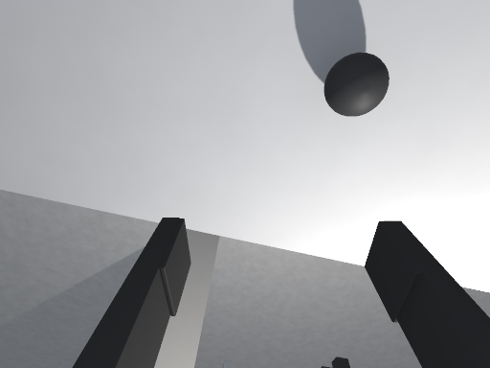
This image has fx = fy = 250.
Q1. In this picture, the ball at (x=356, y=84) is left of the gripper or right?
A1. right

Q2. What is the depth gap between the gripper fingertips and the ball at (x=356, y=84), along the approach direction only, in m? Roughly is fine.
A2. 0.09 metres

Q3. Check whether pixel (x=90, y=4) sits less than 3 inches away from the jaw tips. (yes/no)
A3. no

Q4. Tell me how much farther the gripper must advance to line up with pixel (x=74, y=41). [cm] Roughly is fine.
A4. 13 centimetres

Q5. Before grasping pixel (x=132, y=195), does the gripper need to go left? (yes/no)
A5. yes

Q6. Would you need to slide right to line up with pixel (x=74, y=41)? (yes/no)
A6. no

